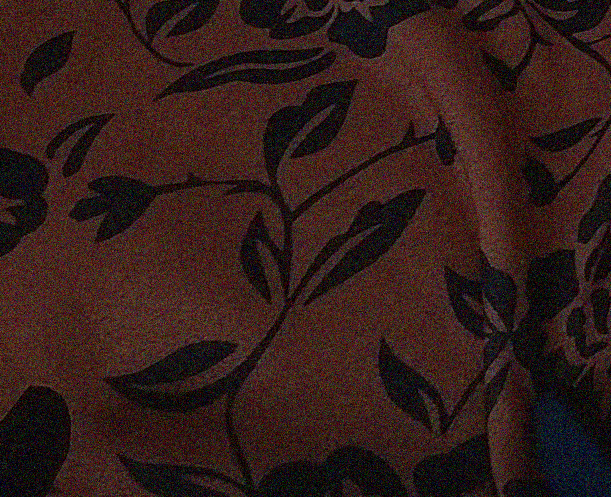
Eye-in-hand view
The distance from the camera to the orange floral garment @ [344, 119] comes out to 5.4 inches.
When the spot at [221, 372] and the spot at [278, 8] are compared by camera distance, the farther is the spot at [278, 8].
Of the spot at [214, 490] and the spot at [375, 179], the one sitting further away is the spot at [375, 179].
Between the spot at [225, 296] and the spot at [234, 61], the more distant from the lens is the spot at [234, 61].
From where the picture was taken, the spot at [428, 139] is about 5.3 inches away.
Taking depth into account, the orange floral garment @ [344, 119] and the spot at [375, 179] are 0.8 inches apart.
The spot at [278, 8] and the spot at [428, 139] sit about 2.4 inches from each other.
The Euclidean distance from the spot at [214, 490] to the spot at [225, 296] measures 1.7 inches.
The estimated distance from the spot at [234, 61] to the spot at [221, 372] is 3.3 inches.
